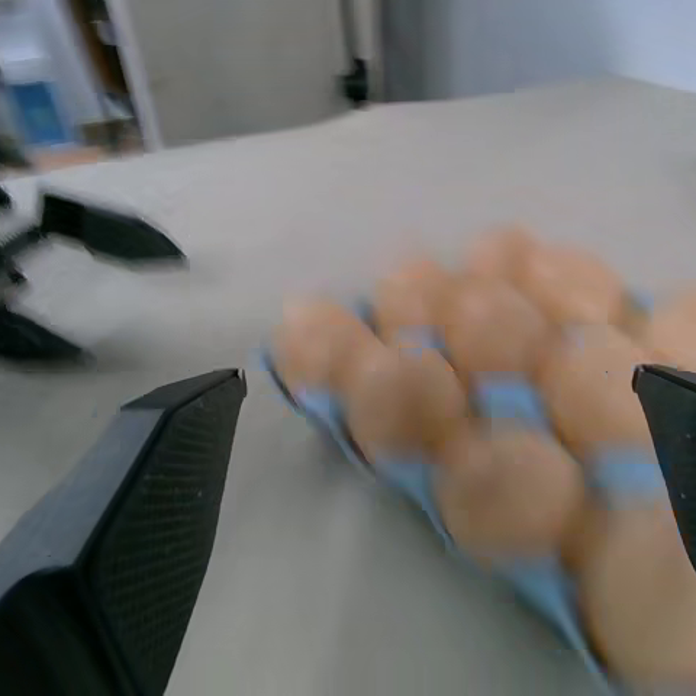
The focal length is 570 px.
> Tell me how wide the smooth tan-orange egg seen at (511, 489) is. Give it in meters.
Probably around 0.040 meters.
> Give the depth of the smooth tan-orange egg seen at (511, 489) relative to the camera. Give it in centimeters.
Maybe 15.3 centimeters.
